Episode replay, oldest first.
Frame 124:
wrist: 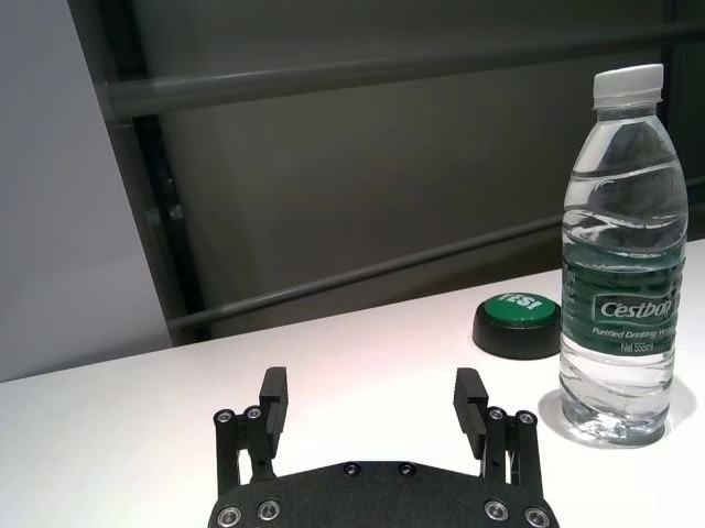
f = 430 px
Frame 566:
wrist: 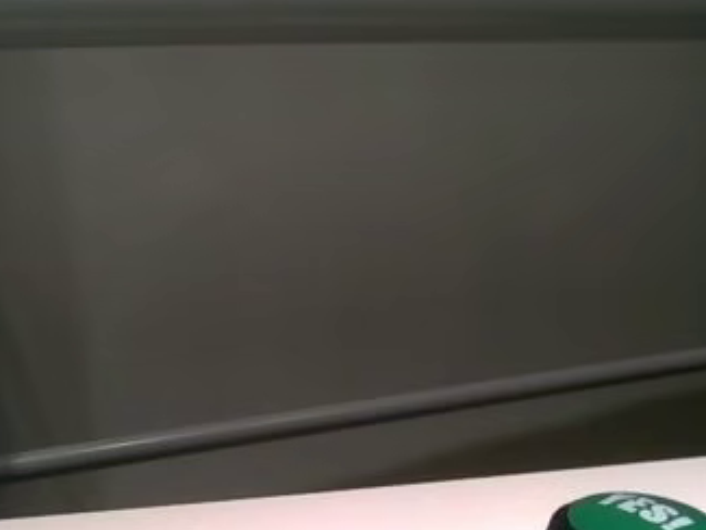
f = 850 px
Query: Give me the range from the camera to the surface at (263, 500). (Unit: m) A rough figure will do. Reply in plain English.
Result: The camera sees the surface at (263, 500) at a depth of 0.51 meters.
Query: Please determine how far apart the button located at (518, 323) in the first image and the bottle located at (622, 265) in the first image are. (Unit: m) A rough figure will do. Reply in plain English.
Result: The distance from the button located at (518, 323) in the first image to the bottle located at (622, 265) in the first image is 0.15 meters.
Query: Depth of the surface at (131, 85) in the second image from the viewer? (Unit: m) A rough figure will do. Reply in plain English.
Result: The surface at (131, 85) in the second image has a depth from the camera of 0.86 meters.
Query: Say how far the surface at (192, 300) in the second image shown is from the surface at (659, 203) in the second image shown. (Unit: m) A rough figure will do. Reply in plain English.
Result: The 3D distance between the surface at (192, 300) in the second image shown and the surface at (659, 203) in the second image shown comes to 0.59 meters.
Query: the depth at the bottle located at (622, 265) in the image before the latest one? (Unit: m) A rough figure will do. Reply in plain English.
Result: Relative to the camera, the bottle located at (622, 265) in the image before the latest one sits at a depth of 0.25 meters.
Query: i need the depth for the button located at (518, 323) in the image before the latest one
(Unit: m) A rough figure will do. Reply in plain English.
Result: The button located at (518, 323) in the image before the latest one sits 0.38 meters from the camera.
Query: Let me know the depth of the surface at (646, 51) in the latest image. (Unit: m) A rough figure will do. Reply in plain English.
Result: Along the camera's viewing axis, the surface at (646, 51) in the latest image is 1.07 meters out.
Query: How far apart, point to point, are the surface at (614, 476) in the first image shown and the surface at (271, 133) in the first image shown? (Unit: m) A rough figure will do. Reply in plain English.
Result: The 3D distance between the surface at (614, 476) in the first image shown and the surface at (271, 133) in the first image shown comes to 0.80 meters.
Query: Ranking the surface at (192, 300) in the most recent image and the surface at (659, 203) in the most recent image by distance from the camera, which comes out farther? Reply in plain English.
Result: Of the surface at (192, 300) in the most recent image and the surface at (659, 203) in the most recent image, the more distant from the viewpoint is the surface at (659, 203) in the most recent image.
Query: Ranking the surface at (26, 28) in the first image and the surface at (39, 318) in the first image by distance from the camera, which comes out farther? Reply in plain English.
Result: Checking the surface at (26, 28) in the first image against the surface at (39, 318) in the first image, the farther from the camera turns out to be the surface at (39, 318) in the first image.
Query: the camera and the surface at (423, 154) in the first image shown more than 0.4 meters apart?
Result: Yes.
